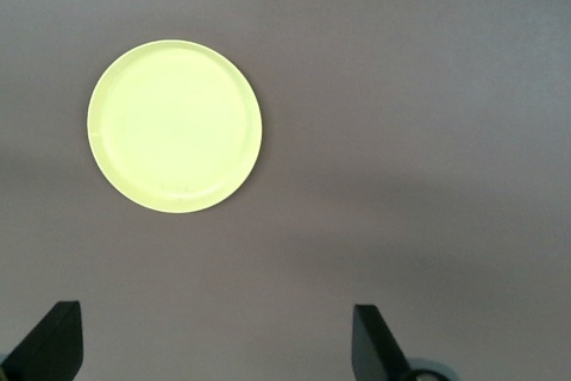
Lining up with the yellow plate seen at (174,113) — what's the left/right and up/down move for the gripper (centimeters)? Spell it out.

seven centimetres left / six centimetres up

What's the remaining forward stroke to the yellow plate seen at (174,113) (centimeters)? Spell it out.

thirty-five centimetres

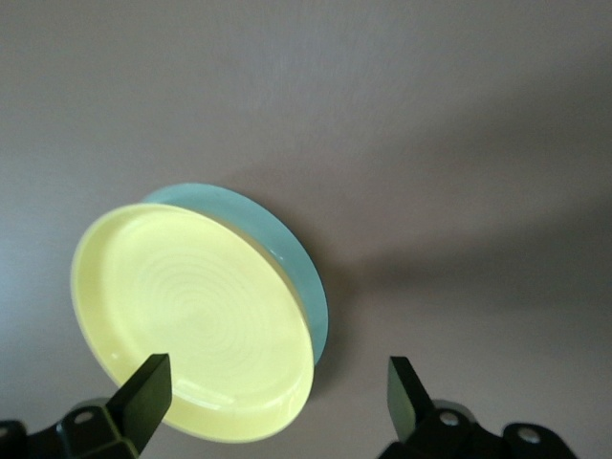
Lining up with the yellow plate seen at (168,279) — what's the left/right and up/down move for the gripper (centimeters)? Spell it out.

nine centimetres left / one centimetre up

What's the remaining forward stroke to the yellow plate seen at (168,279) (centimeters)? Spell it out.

eleven centimetres

